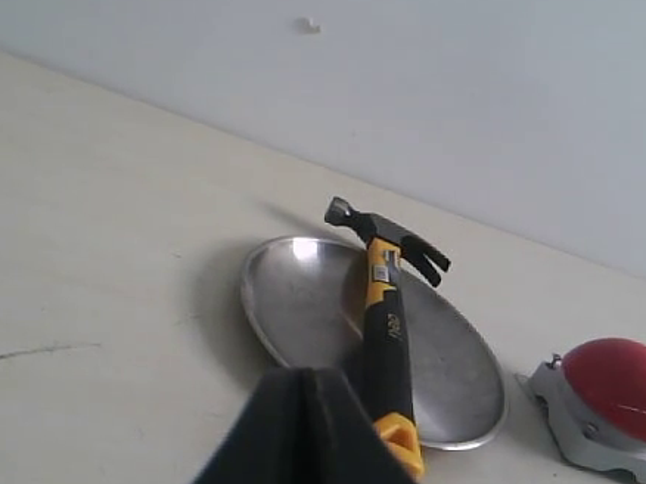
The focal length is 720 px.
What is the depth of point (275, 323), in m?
0.461
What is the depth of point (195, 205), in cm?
55.4
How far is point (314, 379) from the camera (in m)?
0.110
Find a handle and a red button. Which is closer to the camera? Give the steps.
Handle: at (384, 394), depth: about 38.9 cm
Red button: at (623, 379), depth: about 48.3 cm
Compare the depths: 38.9 < 48.3
Closer: handle
